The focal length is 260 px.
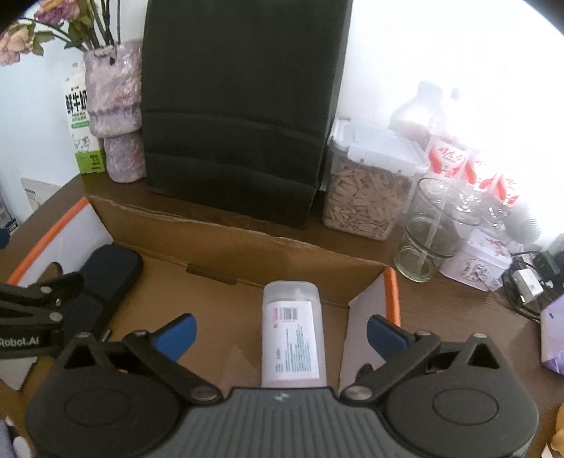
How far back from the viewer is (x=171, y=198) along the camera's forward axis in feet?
1.202

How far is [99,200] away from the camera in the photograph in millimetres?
236

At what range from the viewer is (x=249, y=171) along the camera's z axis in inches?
12.21

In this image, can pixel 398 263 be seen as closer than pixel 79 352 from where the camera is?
No

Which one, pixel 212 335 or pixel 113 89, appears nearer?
pixel 212 335

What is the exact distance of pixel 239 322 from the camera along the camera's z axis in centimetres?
23.6

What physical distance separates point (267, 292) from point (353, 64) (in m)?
0.318

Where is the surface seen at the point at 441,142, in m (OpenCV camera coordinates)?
(0.203, -0.143, 0.269)

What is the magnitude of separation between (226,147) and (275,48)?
0.445 feet

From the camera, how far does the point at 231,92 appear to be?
0.250m

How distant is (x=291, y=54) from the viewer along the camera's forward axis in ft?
0.664

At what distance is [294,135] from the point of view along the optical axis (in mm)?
262

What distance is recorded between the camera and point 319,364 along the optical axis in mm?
156

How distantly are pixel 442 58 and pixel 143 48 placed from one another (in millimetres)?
390

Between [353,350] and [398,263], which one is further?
[398,263]

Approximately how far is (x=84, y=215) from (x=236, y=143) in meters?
0.199

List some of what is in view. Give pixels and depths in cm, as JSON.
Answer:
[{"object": "white labelled bottle", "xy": [292, 334], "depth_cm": 16.7}]

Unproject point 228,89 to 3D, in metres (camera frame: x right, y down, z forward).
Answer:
(-0.060, -0.185, 0.247)
